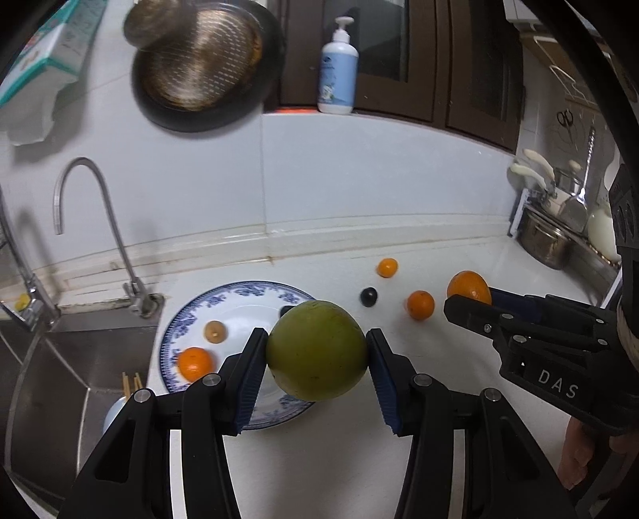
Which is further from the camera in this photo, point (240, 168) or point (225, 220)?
point (225, 220)

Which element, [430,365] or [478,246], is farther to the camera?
[478,246]

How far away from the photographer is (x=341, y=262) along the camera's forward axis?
0.433 m

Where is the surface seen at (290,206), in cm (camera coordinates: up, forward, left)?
(11.0, 40.3, 4.4)

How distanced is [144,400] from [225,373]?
33 mm

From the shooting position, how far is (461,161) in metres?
0.430

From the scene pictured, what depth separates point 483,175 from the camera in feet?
1.521

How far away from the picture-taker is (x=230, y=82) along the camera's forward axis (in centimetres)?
22.9

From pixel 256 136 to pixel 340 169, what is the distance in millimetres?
147

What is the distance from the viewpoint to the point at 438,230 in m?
0.503

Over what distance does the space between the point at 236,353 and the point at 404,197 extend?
1.333 ft

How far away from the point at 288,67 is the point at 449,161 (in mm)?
365

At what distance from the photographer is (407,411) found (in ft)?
0.215

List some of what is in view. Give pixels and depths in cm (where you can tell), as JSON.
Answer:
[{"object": "sink", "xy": [60, 359]}, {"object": "brown fruit", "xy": [216, 330], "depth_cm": 26.5}, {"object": "blue-patterned plate", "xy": [256, 294], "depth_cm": 34.1}, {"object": "soap bottle", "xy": [338, 68], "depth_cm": 28.5}, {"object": "big green fruit", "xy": [316, 349], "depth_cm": 9.3}]

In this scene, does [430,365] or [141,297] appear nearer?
[430,365]

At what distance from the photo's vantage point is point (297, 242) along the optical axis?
429 millimetres

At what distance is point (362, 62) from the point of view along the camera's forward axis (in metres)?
0.339

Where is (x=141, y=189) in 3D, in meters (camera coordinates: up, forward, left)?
(0.131, 0.305, 0.282)
